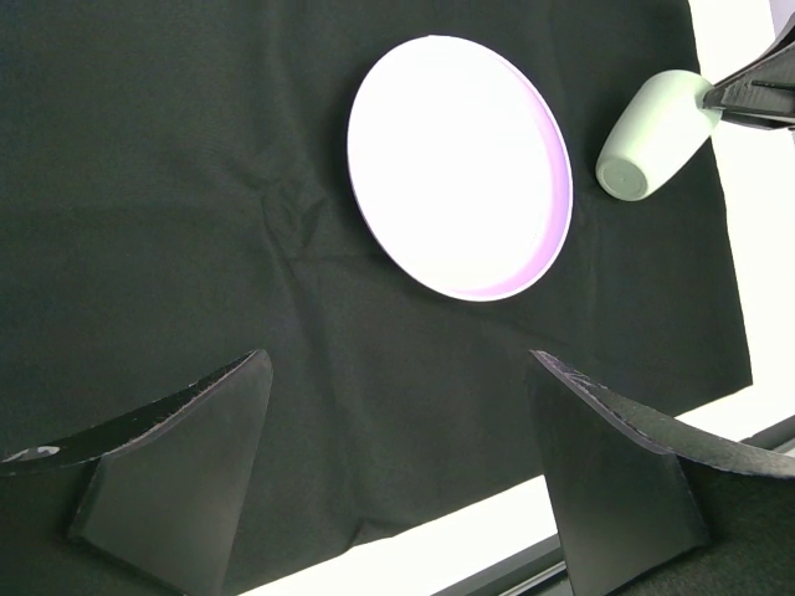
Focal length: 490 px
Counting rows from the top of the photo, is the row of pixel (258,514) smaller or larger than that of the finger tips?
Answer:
larger
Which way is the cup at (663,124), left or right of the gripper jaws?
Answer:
right
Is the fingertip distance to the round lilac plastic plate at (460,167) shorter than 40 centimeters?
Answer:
yes
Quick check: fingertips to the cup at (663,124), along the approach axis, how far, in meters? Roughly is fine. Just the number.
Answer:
0.30
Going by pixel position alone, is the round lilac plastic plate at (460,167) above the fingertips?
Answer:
yes
